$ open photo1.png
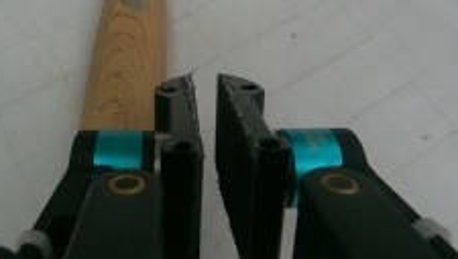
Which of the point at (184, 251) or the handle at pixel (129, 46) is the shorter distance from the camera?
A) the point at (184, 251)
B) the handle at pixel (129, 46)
A)
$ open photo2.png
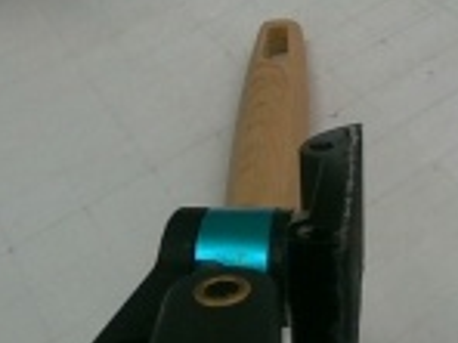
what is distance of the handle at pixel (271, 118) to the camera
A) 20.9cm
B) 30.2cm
A)
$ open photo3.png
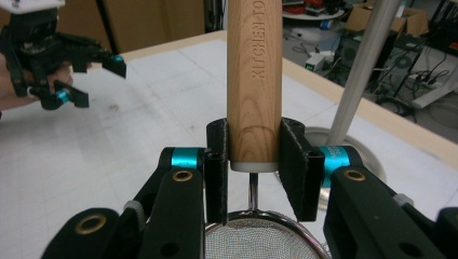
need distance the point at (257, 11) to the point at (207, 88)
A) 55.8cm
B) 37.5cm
B)
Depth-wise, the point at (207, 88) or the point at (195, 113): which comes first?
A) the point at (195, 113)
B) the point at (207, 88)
A)
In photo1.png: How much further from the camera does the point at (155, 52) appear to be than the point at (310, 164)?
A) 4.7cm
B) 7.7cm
A)
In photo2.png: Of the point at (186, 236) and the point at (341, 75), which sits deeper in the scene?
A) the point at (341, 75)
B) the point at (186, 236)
A)
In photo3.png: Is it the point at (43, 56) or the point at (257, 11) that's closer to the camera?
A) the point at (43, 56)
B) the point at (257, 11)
B)
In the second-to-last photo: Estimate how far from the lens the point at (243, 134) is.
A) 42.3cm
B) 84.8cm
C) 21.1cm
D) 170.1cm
C)
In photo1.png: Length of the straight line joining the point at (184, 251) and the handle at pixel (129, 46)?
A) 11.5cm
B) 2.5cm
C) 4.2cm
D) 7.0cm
D)
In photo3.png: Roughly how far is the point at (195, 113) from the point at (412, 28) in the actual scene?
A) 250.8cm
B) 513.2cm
A)
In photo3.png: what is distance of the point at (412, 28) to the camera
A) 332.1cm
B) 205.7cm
B)
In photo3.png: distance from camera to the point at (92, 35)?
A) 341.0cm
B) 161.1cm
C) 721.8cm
B)
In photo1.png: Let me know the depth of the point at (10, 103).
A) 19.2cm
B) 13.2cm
B)
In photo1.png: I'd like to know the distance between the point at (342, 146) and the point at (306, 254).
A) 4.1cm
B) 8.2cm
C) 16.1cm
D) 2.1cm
D)
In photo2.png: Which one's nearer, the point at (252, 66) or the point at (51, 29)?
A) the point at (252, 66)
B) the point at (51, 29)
A)
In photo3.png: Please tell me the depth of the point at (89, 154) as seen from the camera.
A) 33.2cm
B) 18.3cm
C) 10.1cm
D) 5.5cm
A)
